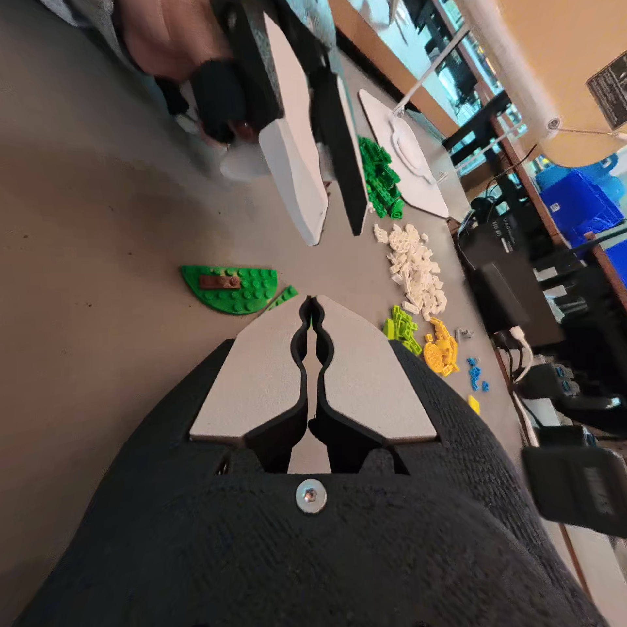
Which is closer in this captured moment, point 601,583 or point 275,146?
point 275,146

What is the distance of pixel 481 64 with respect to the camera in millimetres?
1841

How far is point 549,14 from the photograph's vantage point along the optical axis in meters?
0.304

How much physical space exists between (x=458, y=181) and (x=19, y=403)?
78.0 centimetres

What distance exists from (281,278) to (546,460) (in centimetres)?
37.0

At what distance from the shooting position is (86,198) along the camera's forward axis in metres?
0.137

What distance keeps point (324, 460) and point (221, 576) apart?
138 millimetres

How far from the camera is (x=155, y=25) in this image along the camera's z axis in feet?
0.419

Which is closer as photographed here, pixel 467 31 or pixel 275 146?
pixel 275 146

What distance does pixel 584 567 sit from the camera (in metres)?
0.325

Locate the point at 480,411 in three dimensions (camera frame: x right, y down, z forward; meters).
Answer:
(0.196, 0.115, 0.308)

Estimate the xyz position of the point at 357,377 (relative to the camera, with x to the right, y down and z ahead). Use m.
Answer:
(0.013, 0.020, 0.080)

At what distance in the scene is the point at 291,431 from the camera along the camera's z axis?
7.2 cm

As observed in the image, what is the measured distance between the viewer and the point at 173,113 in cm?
18.5

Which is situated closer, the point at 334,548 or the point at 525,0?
the point at 334,548

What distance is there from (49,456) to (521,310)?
0.490 m

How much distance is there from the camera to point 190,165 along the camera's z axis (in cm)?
18.4

